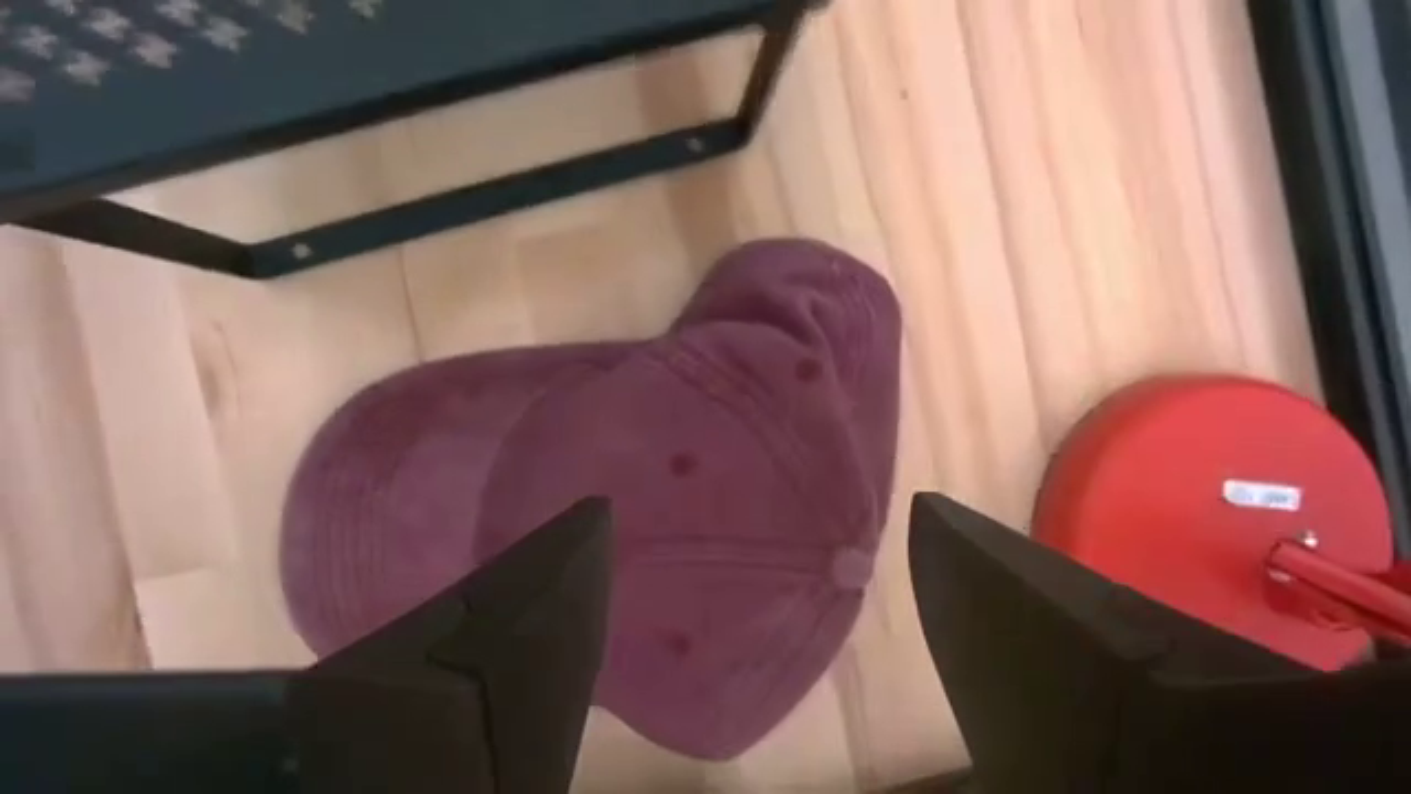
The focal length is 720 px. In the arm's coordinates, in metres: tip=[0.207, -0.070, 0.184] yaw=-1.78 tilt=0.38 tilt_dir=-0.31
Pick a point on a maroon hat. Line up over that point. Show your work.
Maroon hat: pixel (717, 422)
Going straight down, the gripper lands at: (710, 461)
Gap right in the picture ~ 0.002 m
Gap up in the picture ~ 0.014 m
Picture right, in the arm's axes = (cos(yaw), sin(yaw)) = (cos(-1.78), sin(-1.78)) = (-0.208, -0.978)
Picture up, in the arm's axes = (-sin(yaw), cos(yaw)) = (0.978, -0.208)
Move = gap right * picture right + gap up * picture up = 0.002 * (-0.208, -0.978) + 0.014 * (0.978, -0.208) = (0.013, -0.005) m
Goal = tip + move = (0.207, -0.070) + (0.013, -0.005) = (0.220, -0.075) m
Length of the move = sqrt(0.013**2 + (-0.005)**2) = 0.014 m
Lined up before moving (within 0.02 m)? 0.014 < 0.02, so yes
